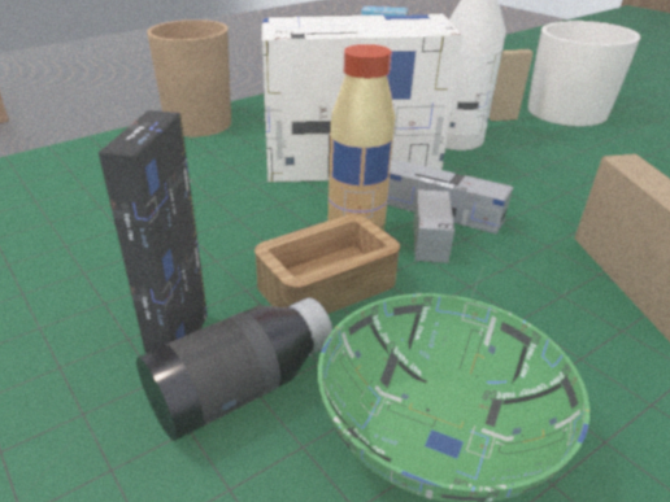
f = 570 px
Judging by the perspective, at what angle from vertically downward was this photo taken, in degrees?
56°
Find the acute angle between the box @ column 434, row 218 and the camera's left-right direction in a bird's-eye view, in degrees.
85°
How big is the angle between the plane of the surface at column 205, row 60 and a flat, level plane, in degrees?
88°
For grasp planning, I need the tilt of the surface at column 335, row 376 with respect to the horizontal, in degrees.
61°
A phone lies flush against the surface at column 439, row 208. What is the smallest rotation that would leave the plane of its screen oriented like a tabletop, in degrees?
0°
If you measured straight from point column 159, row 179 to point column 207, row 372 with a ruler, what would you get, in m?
0.096 metres
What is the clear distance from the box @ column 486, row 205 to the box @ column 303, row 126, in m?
0.022 metres
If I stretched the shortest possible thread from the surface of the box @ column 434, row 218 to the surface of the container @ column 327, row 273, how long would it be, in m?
0.026 metres
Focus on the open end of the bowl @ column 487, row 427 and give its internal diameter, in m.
0.119 metres
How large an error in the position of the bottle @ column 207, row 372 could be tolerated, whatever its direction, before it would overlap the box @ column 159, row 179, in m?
0.009 metres
